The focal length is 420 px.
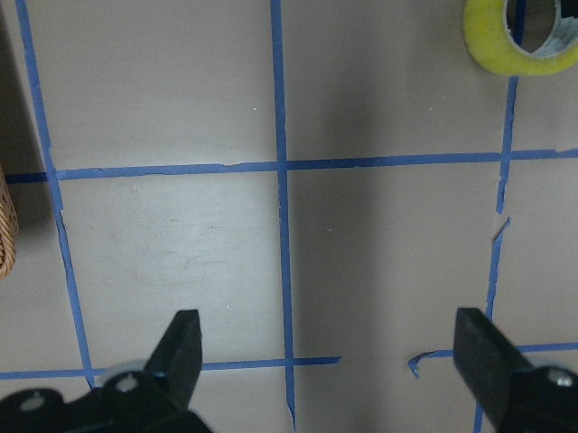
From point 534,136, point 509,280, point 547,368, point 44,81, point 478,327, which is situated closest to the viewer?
point 547,368

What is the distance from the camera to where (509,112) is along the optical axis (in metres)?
0.44

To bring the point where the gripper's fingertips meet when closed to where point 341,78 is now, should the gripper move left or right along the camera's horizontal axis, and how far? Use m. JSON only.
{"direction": "right", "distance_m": 0.034}

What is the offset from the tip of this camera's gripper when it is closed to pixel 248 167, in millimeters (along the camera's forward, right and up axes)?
(284, -61, 88)

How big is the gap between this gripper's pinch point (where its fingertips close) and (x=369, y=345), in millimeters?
374

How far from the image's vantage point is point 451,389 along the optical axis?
20.73 inches

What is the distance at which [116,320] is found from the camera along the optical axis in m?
0.48

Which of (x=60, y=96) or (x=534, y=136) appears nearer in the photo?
(x=60, y=96)

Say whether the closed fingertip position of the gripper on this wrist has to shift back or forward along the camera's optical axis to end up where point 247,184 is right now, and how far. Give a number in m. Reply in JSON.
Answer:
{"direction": "forward", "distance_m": 0.289}

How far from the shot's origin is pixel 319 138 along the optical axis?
0.44 metres

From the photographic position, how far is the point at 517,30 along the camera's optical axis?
41.9cm

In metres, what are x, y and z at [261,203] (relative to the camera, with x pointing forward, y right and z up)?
(0.454, -0.038, 0.012)

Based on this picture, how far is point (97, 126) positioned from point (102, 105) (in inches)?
0.85

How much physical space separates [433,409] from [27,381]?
0.50 metres

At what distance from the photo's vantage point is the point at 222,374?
50.8 centimetres

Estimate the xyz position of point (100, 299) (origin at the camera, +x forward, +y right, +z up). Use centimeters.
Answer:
(47.6, -22.1, -9.6)

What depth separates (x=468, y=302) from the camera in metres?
0.49

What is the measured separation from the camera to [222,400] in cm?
51.8

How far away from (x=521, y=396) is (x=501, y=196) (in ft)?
1.33

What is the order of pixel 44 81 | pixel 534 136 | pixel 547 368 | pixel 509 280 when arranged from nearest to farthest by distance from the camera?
pixel 547 368 < pixel 44 81 < pixel 534 136 < pixel 509 280

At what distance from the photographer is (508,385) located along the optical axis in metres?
0.11

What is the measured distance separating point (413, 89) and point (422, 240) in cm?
16.3

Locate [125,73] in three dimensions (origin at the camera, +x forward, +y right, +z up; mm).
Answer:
(413, -167, 139)

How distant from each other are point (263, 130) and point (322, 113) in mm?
63

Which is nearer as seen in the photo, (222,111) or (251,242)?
(222,111)

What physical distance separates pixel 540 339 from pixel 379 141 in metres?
0.32
